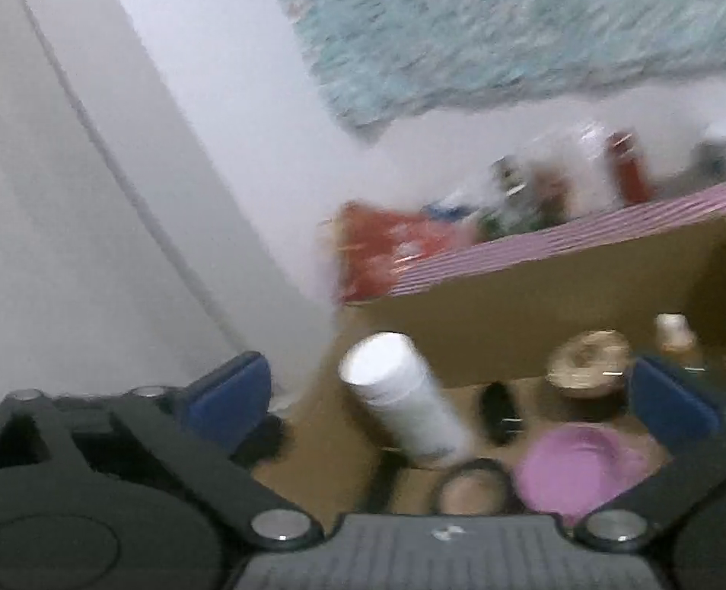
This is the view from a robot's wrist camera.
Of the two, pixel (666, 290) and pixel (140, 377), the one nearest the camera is pixel (666, 290).
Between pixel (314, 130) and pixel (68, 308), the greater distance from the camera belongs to pixel (314, 130).
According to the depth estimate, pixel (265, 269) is 125 cm from the camera.
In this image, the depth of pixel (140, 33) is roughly 100 cm.
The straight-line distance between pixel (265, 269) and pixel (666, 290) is 99 cm.
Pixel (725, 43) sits 110 cm from the camera.
